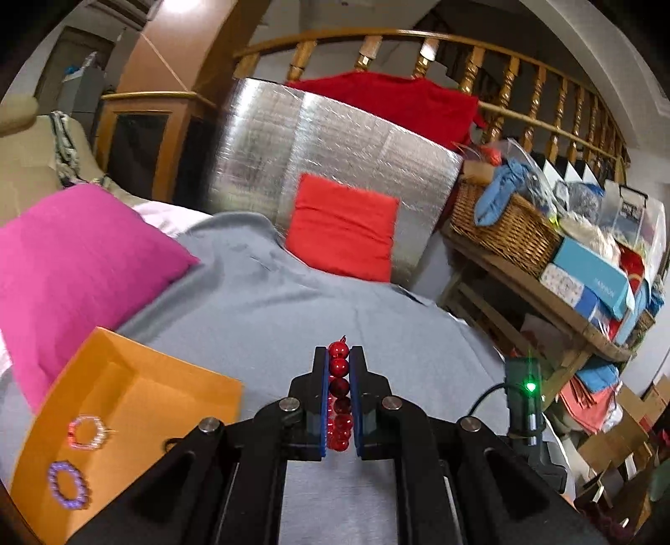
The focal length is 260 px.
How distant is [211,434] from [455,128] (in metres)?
1.213

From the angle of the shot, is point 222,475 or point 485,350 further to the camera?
point 485,350

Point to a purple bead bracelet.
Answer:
[68,485]

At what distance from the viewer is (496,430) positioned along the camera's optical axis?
0.350m

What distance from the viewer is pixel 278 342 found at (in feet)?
1.343

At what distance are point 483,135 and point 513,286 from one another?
2.904 feet

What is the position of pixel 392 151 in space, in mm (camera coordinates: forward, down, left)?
(912, -545, -235)

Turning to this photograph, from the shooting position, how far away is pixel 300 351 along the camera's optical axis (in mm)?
408

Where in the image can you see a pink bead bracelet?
[87,432]

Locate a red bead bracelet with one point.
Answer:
(338,394)

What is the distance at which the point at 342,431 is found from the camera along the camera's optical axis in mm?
110

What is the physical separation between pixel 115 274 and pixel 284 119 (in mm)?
840

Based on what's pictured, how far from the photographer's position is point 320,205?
35.56 inches

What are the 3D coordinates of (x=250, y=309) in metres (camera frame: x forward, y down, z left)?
(0.462, 0.041, 0.158)

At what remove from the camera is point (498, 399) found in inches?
17.40

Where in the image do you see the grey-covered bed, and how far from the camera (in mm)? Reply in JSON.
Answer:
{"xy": [260, 318], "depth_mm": 450}

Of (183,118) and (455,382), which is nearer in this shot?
(455,382)

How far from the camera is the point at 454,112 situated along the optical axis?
84.1 cm

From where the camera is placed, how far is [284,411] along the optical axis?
0.247 ft

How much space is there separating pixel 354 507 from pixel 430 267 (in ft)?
3.760

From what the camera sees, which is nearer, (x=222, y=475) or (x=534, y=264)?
(x=222, y=475)

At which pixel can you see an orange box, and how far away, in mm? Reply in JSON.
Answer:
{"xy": [138, 377], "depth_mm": 234}
